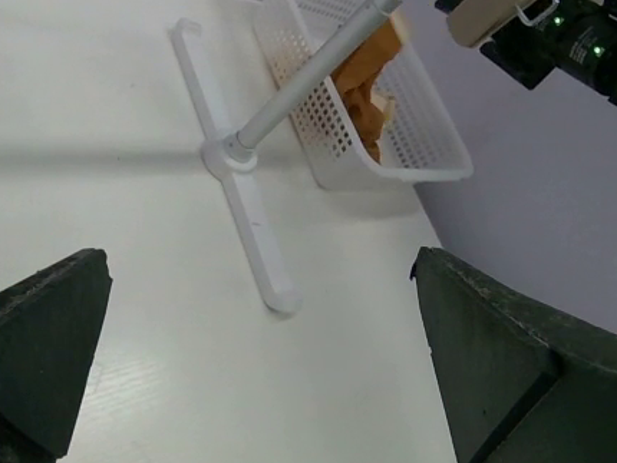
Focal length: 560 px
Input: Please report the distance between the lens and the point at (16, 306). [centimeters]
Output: Roughly 10.1 centimeters from the viewpoint.
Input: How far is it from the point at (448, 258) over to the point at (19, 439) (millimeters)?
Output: Best guess: 96 millimeters.
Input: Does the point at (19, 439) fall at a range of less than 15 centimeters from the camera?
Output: yes
